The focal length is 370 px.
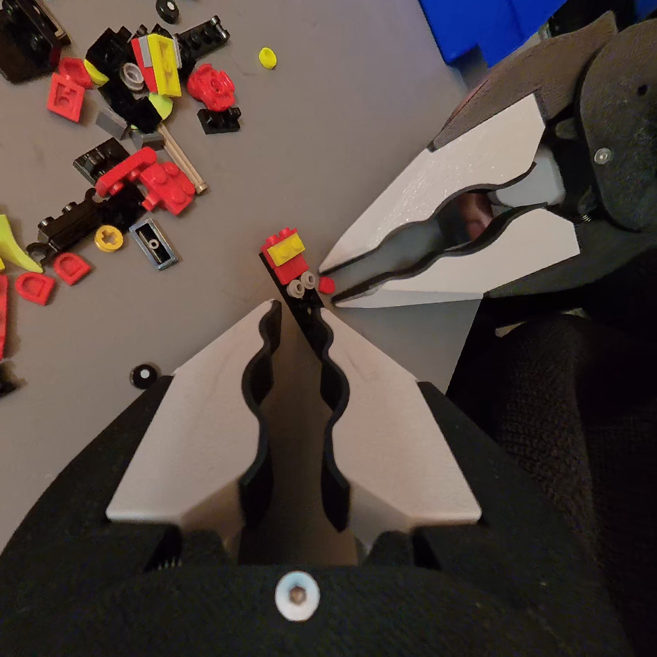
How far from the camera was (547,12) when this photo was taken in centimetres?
25.1

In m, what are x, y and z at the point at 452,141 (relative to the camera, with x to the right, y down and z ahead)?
(0.047, -0.072, 0.151)

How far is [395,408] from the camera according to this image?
87mm

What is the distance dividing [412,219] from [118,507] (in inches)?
5.57

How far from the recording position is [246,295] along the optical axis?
0.480 feet

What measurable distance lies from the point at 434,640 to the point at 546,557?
25 mm

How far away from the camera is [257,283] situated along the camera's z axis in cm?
15.1

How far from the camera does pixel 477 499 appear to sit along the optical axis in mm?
68

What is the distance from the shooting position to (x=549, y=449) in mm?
180

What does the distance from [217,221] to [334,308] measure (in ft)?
0.221

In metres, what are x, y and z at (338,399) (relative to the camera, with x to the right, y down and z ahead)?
(0.002, 0.020, 0.104)

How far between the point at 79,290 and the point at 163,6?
4.37 inches

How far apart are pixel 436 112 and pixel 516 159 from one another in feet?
0.511

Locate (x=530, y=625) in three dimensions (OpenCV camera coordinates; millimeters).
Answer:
(26, 38, 48)

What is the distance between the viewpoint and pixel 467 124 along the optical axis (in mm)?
149

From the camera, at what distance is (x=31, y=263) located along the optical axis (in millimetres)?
98

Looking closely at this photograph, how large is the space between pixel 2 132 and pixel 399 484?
0.449 ft

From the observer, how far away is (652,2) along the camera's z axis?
1712 mm
